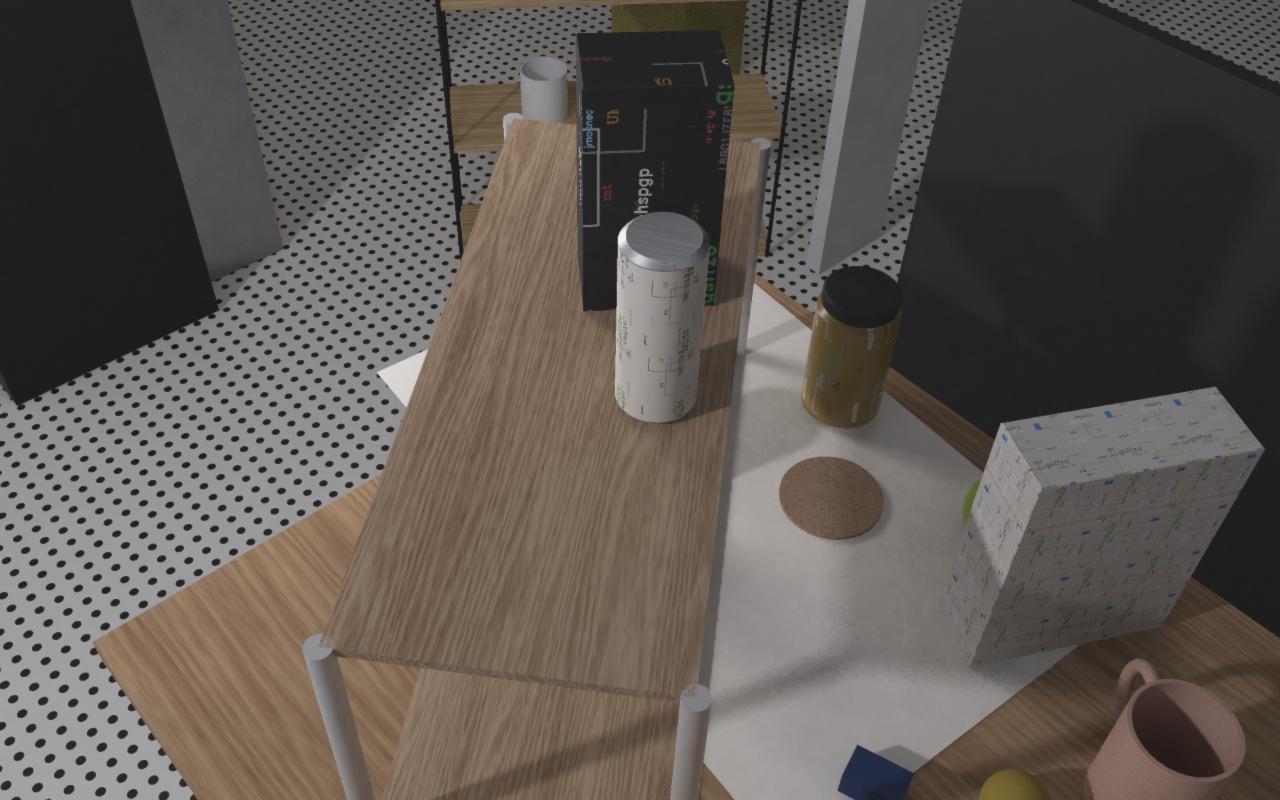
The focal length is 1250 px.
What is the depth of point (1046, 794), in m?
0.84
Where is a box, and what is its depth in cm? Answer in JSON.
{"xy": [1093, 522], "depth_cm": 84.4}
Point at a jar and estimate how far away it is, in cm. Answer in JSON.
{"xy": [851, 346], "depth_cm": 104.3}
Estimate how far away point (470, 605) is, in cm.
69.6
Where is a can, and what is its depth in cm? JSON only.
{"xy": [660, 315], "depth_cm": 72.6}
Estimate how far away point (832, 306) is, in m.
1.03
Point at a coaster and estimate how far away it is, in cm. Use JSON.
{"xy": [831, 498], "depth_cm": 105.9}
